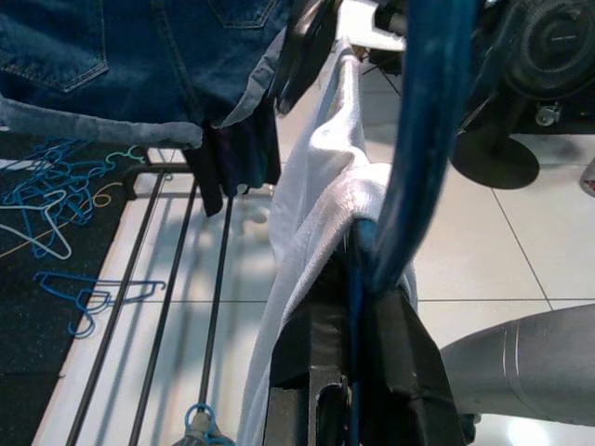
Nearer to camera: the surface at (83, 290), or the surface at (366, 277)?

The surface at (366, 277), it seems.

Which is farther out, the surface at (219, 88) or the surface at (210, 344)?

The more distant is the surface at (210, 344).

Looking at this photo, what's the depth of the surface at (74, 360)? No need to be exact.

It's 864 mm away.

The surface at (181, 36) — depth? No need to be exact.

Looks like 431 mm.

